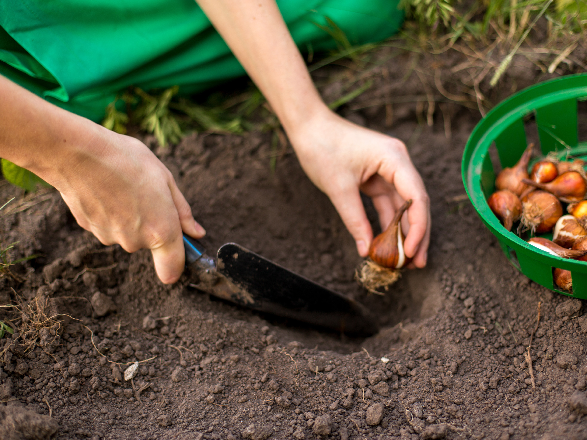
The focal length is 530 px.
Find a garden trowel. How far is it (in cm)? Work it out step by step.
Pixel: (273, 288)
Edges: (186, 255), (378, 328)
Size in the image = √((378 - 186)² + (328 - 255)²) = 205 px
Actual size ≈ 18.0 cm
Depth = focal length × actual size / size in the image = 530 × 18.0 / 205 = 46.5 cm
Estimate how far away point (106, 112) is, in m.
0.56
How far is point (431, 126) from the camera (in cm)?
60.2
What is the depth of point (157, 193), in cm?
39.0
